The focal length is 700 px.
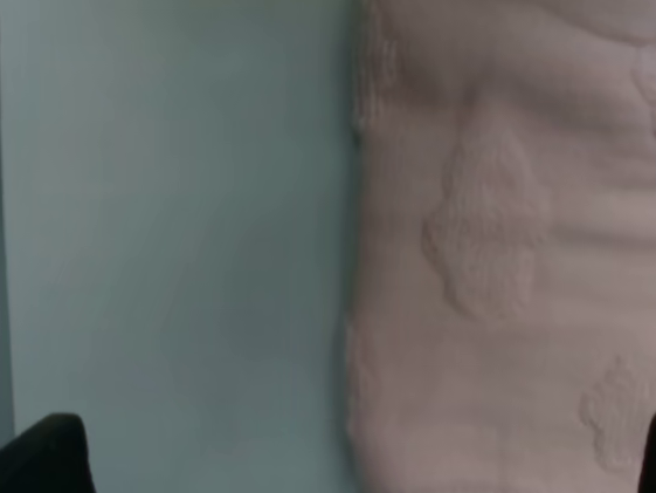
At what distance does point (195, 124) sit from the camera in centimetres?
19.2

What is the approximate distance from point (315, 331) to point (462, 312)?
4.1 centimetres

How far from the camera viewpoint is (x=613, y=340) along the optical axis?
0.193 metres

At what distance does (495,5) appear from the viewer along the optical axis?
181mm

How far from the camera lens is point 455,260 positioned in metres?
0.189

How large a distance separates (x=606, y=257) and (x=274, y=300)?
9.1 cm

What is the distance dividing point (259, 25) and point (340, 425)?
0.112 m

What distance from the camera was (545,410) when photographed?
7.67 inches

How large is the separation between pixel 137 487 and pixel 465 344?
0.337 feet

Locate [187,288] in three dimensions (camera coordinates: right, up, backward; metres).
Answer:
(-0.039, -0.012, -0.198)

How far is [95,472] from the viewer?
0.205 meters

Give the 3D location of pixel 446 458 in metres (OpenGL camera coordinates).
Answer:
(0.033, -0.059, -0.196)

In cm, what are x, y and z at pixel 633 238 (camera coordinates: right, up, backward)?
(8.2, 0.2, -18.9)

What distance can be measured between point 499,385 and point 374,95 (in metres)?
0.086

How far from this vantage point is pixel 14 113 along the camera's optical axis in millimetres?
194

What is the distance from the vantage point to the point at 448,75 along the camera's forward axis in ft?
0.602

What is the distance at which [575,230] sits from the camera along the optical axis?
0.188 metres
